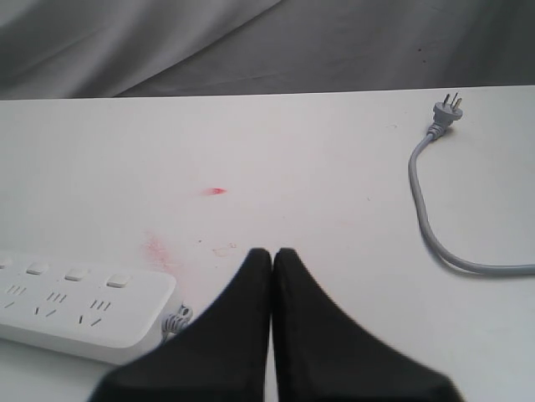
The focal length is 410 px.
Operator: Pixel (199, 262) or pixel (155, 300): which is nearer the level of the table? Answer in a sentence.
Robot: Of pixel (199, 262) and pixel (155, 300), pixel (199, 262) is lower.
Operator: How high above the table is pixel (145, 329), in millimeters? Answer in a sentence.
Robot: Pixel (145, 329) is 33 millimetres above the table.
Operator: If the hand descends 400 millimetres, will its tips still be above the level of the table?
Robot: nope
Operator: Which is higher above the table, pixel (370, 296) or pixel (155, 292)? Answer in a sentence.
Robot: The one that's higher is pixel (155, 292).
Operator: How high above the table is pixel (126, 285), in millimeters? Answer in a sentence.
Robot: Measured up from the table, pixel (126, 285) is at 31 millimetres.
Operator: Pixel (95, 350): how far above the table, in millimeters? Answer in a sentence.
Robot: Pixel (95, 350) is 23 millimetres above the table.
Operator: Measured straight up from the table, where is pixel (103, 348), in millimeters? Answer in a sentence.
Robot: Measured up from the table, pixel (103, 348) is at 29 millimetres.
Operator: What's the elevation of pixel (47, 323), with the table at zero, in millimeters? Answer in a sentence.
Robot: Relative to the table, the height of pixel (47, 323) is 32 millimetres.
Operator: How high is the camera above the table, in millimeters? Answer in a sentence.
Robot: The lens's height over the table is 267 millimetres.
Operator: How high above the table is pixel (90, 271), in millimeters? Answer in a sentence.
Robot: Measured up from the table, pixel (90, 271) is at 31 millimetres.
